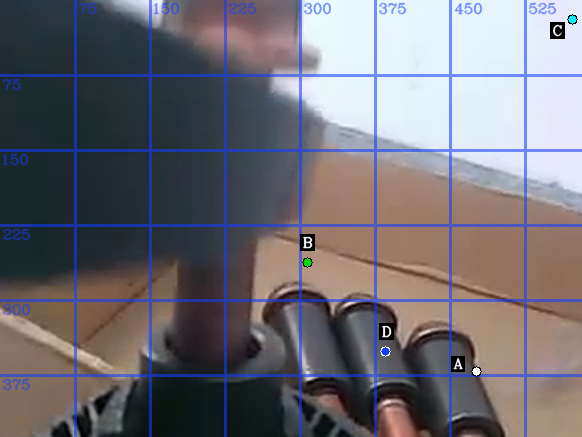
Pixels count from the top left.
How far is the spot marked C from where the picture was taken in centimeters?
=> 41.9 cm.
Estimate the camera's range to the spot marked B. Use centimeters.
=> 33.1 cm.
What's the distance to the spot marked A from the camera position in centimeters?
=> 25.7 cm.
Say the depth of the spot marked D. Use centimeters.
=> 25.5 cm.
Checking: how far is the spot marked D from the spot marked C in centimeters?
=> 23.1 cm.
